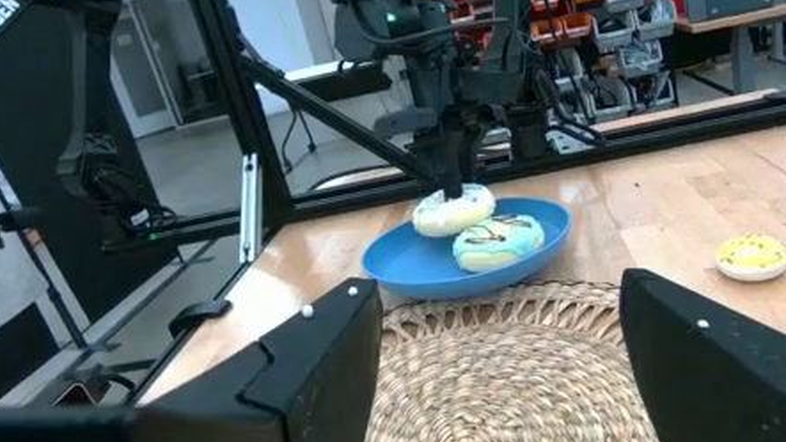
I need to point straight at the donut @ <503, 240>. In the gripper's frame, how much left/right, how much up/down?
In the end effector's frame, pointing the fingers straight at the donut @ <503, 240> calls for a shift of 3.4 centimeters right and 15.0 centimeters down.

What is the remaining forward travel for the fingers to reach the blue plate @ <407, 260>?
Estimated 39.6 centimeters.

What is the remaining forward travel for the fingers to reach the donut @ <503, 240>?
Estimated 34.7 centimeters.

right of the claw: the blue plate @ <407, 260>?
no

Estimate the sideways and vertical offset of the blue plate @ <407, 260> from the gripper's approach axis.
Move the gripper 5.1 centimeters left and 19.4 centimeters down.

